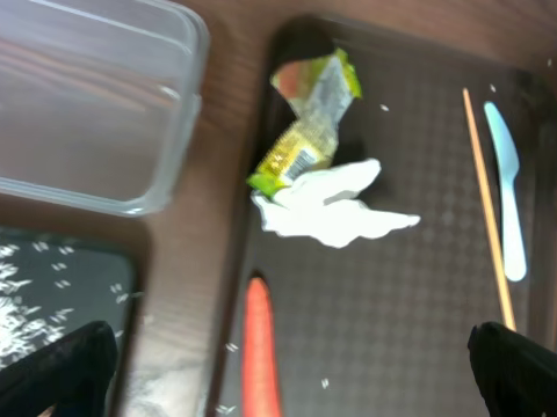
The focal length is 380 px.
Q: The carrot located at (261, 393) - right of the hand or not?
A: No
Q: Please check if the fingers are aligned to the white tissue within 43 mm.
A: No
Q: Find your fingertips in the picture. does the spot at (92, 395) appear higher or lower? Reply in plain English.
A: The spot at (92, 395) is lower in the picture.
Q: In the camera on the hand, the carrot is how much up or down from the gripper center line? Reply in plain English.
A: Seen from the wrist camera, the carrot sits off the gripper axis vertically, at 174 mm down.
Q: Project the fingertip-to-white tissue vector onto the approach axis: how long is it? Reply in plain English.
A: In the pointing direction, the distance still to close between the jaws and the white tissue is 195 mm.
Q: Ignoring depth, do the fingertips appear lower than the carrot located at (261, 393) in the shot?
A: No.
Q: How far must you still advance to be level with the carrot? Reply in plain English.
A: The fingertips would draw even with the carrot after a forward move of 120 mm.
